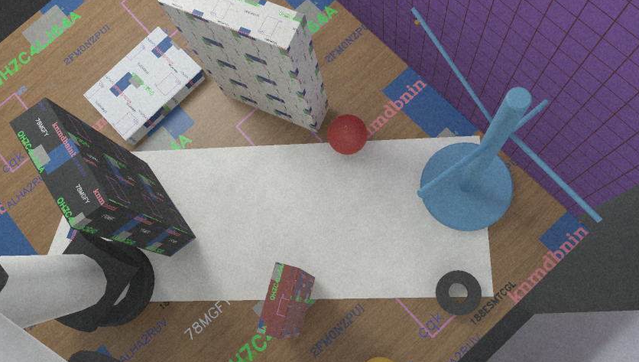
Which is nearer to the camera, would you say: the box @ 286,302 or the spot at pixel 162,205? box @ 286,302
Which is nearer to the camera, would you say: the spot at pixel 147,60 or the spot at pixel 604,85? spot at pixel 604,85
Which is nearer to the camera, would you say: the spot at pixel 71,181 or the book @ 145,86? spot at pixel 71,181
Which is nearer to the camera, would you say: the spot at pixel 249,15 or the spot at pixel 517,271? spot at pixel 249,15
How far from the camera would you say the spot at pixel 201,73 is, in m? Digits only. 1.012
